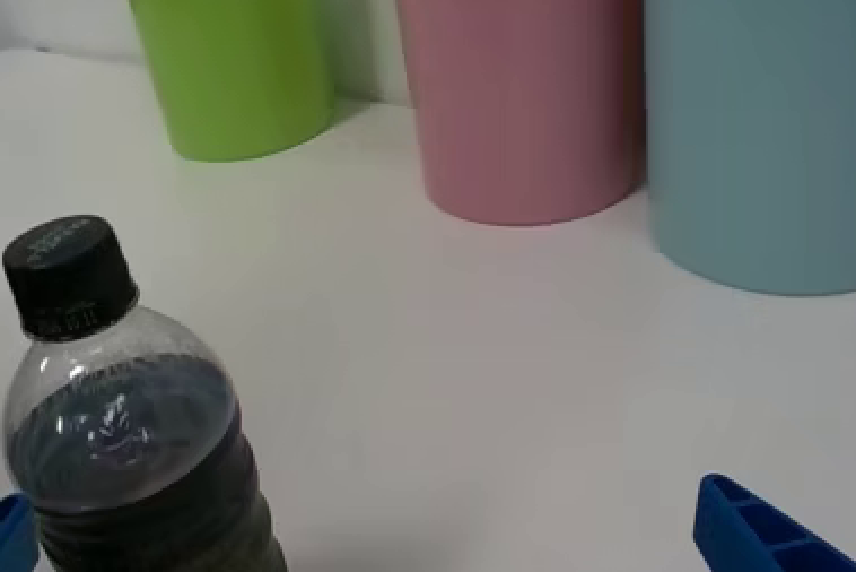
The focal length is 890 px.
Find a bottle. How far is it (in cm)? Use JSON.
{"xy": [134, 462], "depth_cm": 23.7}
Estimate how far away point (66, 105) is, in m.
0.949
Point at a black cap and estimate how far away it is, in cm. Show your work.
Pixel: (55, 281)
Edge pixels: (16, 298), (123, 256)
Size in the image = sqrt((123 - 16)**2 + (298 - 256)**2) = 115 px
True size ~ 2.9 cm
Depth = focal length * true size / size in the image = 890 * 2.9 / 115 = 22.4 cm
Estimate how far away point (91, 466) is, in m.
0.235
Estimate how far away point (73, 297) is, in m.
0.230
